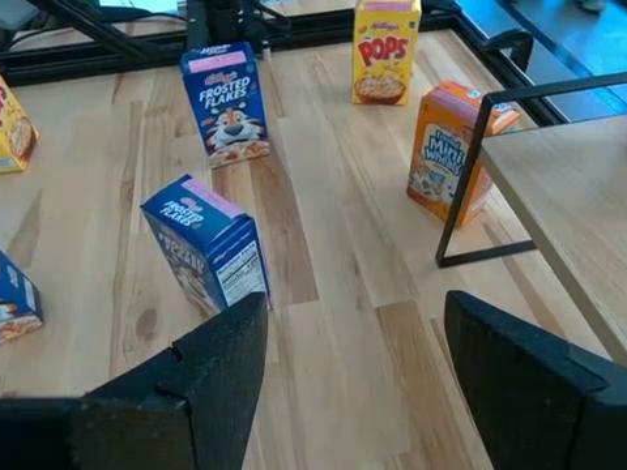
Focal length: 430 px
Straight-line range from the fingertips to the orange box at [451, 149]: 30.5cm.
